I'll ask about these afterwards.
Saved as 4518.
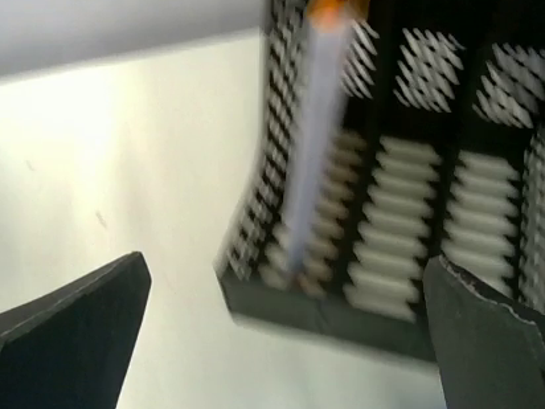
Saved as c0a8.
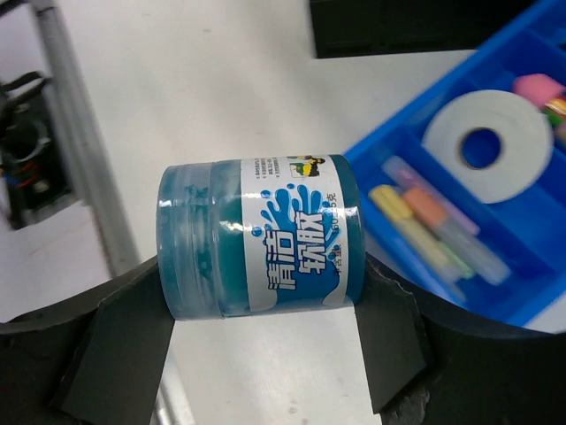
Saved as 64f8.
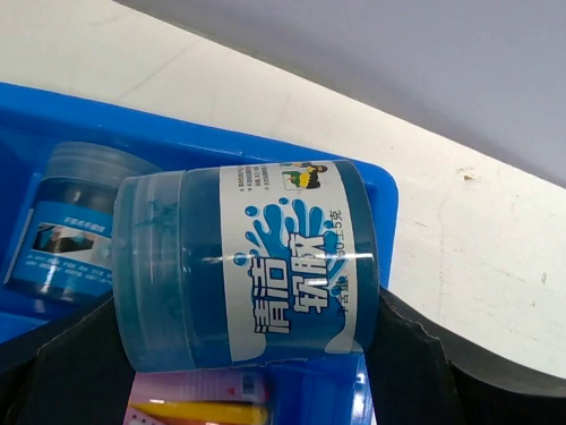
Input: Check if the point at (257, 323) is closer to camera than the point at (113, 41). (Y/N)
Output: Y.
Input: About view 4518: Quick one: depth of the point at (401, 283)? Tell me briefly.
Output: Looks like 468 millimeters.
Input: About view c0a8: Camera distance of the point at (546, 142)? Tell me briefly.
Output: Approximately 300 millimeters.
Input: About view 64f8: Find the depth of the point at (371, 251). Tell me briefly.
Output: Roughly 119 millimeters from the viewpoint.
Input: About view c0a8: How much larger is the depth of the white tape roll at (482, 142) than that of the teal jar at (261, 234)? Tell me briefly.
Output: Roughly 233 millimeters farther from the camera.
